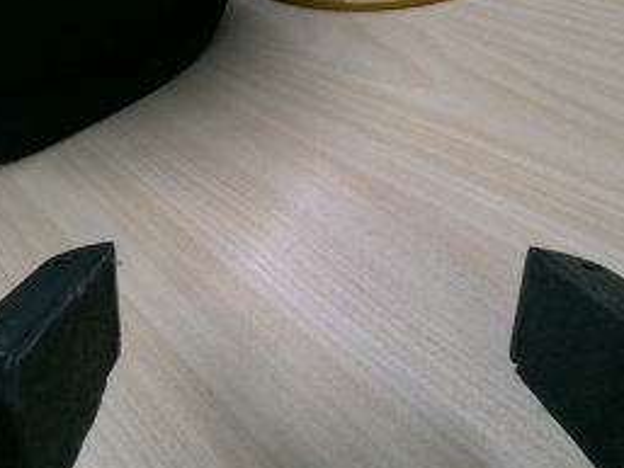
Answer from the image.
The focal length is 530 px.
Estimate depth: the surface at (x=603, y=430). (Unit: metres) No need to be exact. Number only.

0.08

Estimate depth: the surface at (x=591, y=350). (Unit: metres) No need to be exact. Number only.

0.08

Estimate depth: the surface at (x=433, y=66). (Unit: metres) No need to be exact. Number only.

0.20

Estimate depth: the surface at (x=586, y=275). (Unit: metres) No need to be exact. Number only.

0.09

